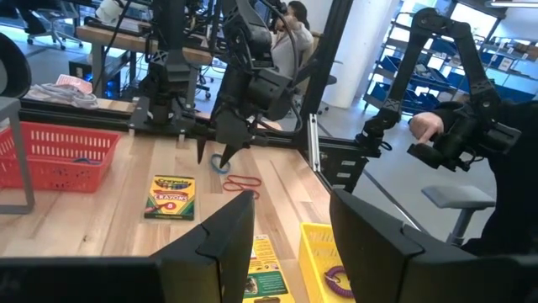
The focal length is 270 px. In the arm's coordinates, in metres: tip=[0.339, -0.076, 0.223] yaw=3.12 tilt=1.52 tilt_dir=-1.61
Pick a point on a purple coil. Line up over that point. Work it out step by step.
Purple coil: pixel (331, 279)
Going straight down, the gripper lands: below the picture
Offset right in the picture: about 0.124 m
Offset up in the picture: about 0.179 m
Picture right, in the arm's axes = (cos(yaw), sin(yaw)) = (cos(3.12), sin(3.12)) = (-1.000, 0.022)
Picture up, in the arm's axes = (-sin(yaw), cos(yaw)) = (-0.022, -1.000)
Move = offset right * picture right + offset up * picture up = 0.124 * (-1.000, 0.022) + 0.179 * (-0.022, -1.000) = (-0.128, -0.176) m
Target = tip + move = (0.339, -0.076) + (-0.128, -0.176) = (0.211, -0.252) m
Distance to move = sqrt((-0.128)^2 + (-0.176)^2) = 0.218 m
Lined up before moving (within 0.02 m)? 0.218 >= 0.02, so no
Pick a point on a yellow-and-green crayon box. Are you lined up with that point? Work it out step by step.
Yellow-and-green crayon box: pixel (172, 189)
Going straight down, the gripper lands: below the picture
Offset right in the picture: about -0.131 m
Offset up in the picture: about 0.300 m
Picture right, in the arm's axes = (cos(yaw), sin(yaw)) = (cos(3.12), sin(3.12)) = (-1.000, 0.022)
Picture up, in the arm's axes = (-sin(yaw), cos(yaw)) = (-0.022, -1.000)
Move = offset right * picture right + offset up * picture up = -0.131 * (-1.000, 0.022) + 0.300 * (-0.022, -1.000) = (0.124, -0.303) m
Target = tip + move = (0.339, -0.076) + (0.124, -0.303) = (0.463, -0.379) m
Distance to move = sqrt(0.124^2 + (-0.303)^2) = 0.327 m
Lined up (within 0.02 m)? 0.327 >= 0.02, so no
